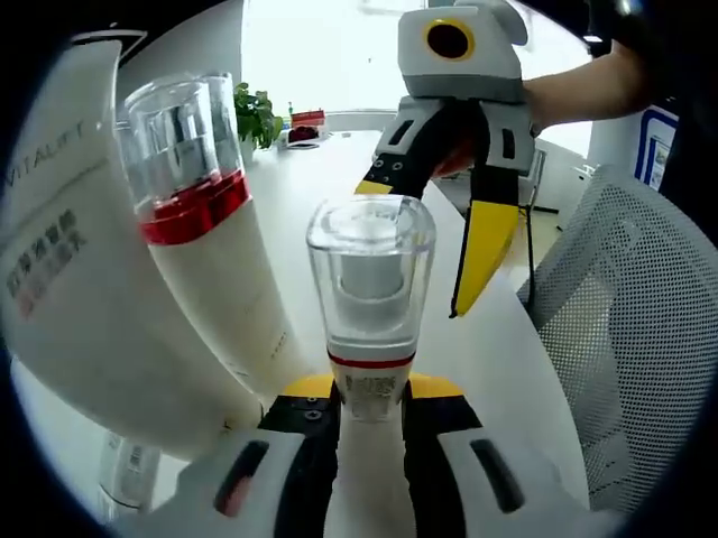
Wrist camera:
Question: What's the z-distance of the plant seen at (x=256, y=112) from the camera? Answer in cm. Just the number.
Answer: 60.5

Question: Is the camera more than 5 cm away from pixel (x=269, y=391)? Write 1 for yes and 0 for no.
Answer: 1

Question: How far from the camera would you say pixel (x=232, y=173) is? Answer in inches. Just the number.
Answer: 2.7

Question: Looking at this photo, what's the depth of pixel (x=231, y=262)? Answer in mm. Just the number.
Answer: 70

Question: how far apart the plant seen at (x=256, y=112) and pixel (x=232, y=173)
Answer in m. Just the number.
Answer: 0.792

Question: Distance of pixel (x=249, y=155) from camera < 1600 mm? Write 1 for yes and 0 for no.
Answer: 1

